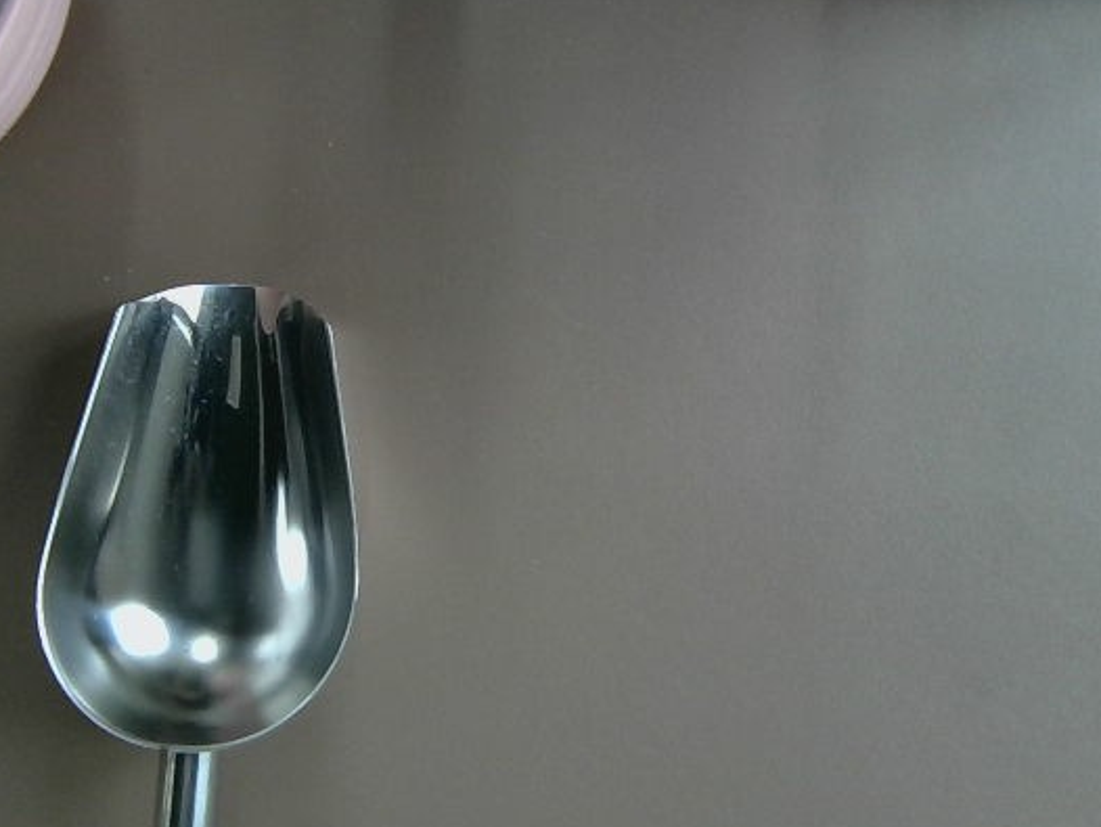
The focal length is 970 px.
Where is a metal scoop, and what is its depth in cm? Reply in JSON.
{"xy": [197, 589], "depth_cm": 31.1}
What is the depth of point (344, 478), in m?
0.307
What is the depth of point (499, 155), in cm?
33.5
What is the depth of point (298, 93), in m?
0.332
